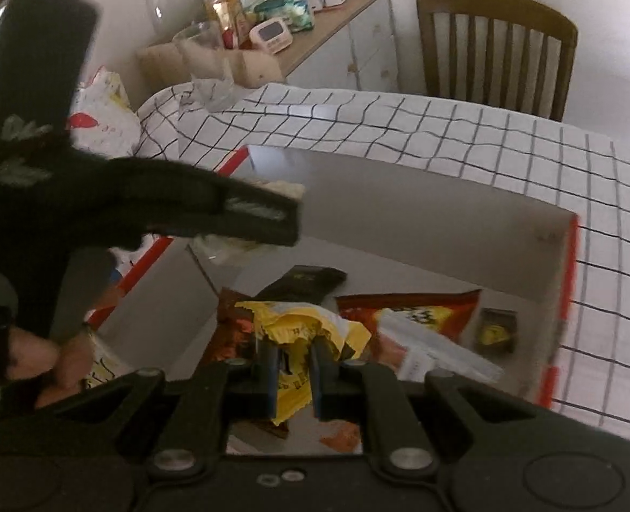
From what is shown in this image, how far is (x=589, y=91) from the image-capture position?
84.1cm

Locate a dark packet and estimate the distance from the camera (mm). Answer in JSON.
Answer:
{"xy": [303, 280], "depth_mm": 312}

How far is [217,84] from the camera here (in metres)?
0.575

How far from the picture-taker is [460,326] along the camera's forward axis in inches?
9.91

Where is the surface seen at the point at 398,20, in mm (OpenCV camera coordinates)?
(241, -659, 970)

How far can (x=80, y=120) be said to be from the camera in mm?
474

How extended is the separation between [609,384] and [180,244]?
35.1 centimetres

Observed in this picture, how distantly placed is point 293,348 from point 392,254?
0.227 metres

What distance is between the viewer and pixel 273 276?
36.4cm

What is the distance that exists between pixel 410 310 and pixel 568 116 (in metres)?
1.046

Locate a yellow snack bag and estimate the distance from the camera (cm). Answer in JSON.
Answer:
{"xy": [303, 331], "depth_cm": 13.2}

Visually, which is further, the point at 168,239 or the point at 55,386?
the point at 168,239

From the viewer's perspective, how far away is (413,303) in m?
0.259

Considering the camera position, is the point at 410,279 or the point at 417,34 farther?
the point at 417,34

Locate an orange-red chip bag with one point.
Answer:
[410,309]

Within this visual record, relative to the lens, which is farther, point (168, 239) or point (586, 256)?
point (586, 256)

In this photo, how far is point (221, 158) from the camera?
0.507 metres

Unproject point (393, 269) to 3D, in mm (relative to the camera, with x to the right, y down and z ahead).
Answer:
(68, 11, 342)

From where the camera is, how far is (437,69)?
39.87 inches

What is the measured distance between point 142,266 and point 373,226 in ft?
0.607
